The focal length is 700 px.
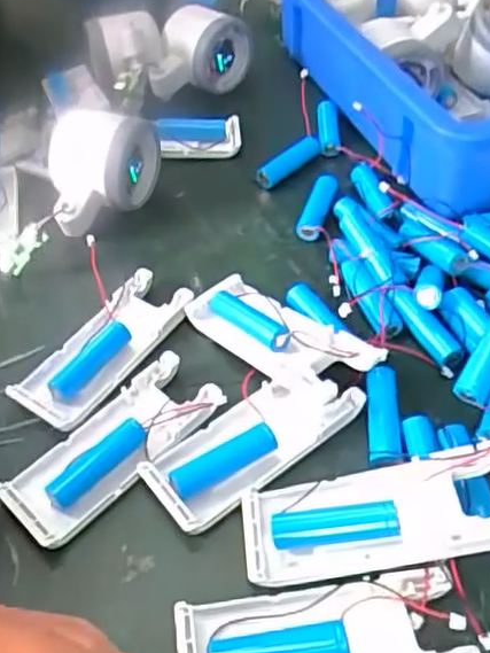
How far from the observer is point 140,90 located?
489 millimetres

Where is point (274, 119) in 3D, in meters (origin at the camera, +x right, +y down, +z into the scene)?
(0.023, -0.161, 0.534)

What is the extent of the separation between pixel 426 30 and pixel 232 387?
11.82 inches

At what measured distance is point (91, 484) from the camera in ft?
1.03

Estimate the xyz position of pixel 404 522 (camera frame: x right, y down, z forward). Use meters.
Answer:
(0.062, 0.076, 0.286)

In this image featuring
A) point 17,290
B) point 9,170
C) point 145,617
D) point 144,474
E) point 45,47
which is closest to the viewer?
point 145,617

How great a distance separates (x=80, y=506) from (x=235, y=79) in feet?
1.20

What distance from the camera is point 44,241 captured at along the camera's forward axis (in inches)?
15.60

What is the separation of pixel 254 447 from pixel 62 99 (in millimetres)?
341

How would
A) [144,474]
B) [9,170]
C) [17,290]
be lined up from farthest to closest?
[9,170]
[17,290]
[144,474]

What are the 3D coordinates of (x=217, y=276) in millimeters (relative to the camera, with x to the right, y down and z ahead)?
(-16, -30, 408)

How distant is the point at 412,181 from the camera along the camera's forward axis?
1.366 ft

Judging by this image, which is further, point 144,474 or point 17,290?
point 17,290

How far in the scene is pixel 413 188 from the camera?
0.42 m

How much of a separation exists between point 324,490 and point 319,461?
0.02 m

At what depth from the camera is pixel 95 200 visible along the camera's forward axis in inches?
16.75

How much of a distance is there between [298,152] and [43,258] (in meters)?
0.19

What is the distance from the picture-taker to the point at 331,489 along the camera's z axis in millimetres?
307

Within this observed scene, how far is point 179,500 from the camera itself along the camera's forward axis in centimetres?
30.4

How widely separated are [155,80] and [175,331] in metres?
0.23

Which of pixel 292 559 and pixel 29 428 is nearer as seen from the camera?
pixel 292 559

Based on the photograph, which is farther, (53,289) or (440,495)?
(53,289)

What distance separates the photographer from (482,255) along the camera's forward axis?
0.39m
